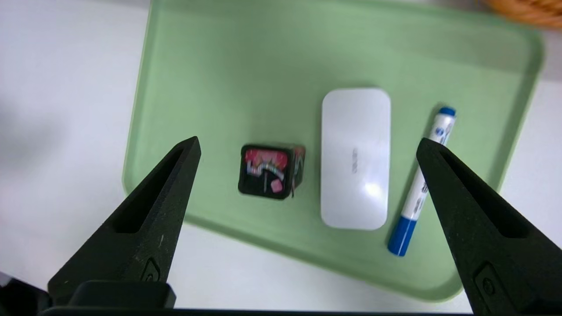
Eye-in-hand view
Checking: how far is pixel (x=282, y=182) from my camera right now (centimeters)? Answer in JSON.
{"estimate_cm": 22.1}
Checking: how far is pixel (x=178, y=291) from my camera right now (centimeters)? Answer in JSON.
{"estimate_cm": 34.3}
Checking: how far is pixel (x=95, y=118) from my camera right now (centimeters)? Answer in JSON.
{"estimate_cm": 35.0}
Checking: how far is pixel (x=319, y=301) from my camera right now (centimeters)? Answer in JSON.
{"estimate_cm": 30.6}
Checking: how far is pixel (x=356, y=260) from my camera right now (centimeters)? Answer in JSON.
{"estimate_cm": 29.2}
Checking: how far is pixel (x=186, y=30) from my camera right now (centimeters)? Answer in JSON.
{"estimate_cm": 31.4}
